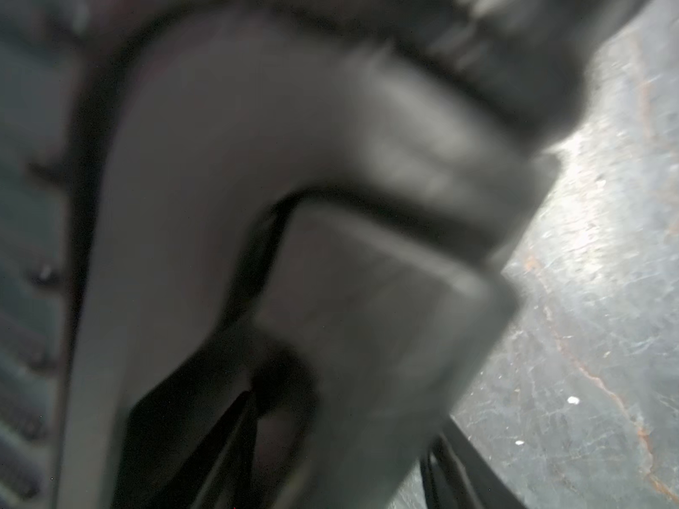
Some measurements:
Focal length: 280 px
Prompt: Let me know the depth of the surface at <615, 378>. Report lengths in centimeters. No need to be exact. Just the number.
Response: 24

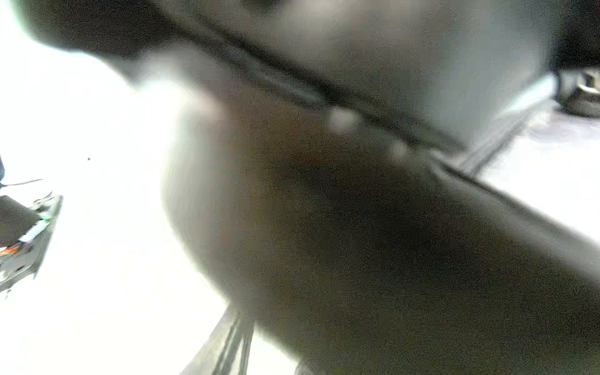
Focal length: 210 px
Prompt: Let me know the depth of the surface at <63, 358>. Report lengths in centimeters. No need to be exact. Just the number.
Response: 20

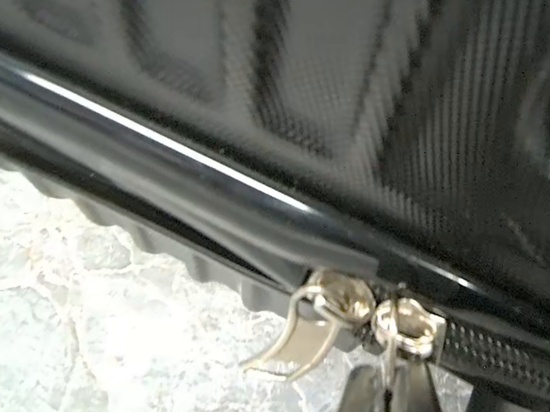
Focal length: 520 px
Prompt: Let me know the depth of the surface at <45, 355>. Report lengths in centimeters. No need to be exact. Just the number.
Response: 20

